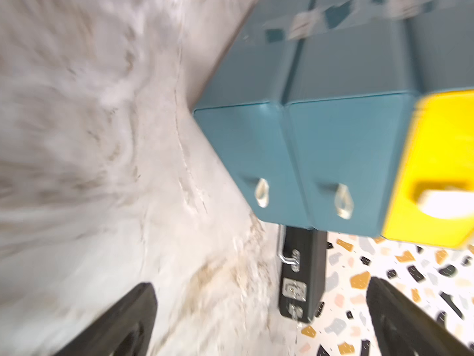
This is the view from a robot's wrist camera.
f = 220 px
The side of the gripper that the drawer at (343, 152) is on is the right.
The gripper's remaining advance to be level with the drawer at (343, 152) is 2.9 inches.
